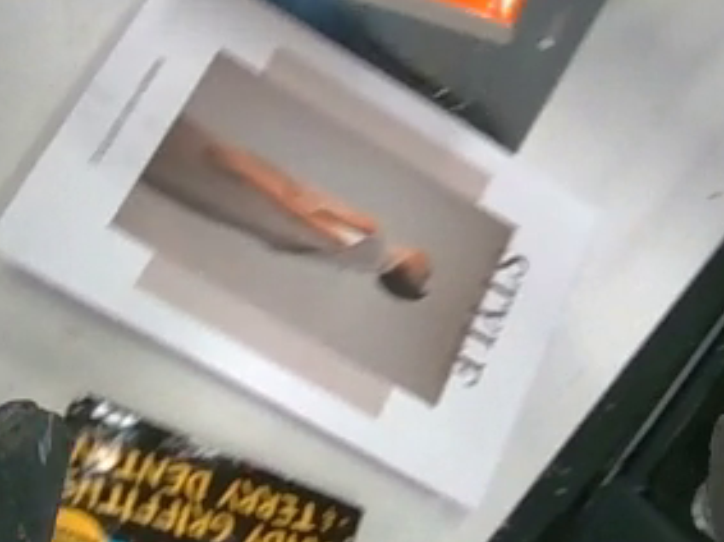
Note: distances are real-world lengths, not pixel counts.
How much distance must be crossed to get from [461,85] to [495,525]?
20.7cm

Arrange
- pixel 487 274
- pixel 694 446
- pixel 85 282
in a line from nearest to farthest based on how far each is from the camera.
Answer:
pixel 85 282 → pixel 487 274 → pixel 694 446

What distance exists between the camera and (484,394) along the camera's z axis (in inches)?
18.42

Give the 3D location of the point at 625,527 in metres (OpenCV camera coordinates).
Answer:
(0.125, 0.122, 0.516)

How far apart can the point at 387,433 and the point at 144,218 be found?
5.11 inches

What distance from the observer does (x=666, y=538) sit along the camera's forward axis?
519mm

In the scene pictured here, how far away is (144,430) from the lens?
1.449 feet

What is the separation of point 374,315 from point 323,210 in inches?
1.94

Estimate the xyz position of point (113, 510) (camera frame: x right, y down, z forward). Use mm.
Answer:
(-96, 93, 432)

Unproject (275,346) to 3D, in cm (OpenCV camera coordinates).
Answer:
(-3.4, 3.0, 44.6)

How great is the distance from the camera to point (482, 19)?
35.8cm

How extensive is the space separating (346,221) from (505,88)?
122mm

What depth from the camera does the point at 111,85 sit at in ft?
1.49

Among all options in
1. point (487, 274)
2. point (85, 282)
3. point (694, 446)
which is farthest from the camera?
point (694, 446)

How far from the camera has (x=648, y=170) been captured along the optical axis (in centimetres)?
57.6

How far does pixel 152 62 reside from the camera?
0.46 m

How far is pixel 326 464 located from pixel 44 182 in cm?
16.6

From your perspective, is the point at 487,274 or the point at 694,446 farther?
the point at 694,446

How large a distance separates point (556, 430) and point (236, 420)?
0.501 ft

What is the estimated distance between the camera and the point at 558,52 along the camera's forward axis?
556 mm

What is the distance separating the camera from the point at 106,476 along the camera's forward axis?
0.43 m
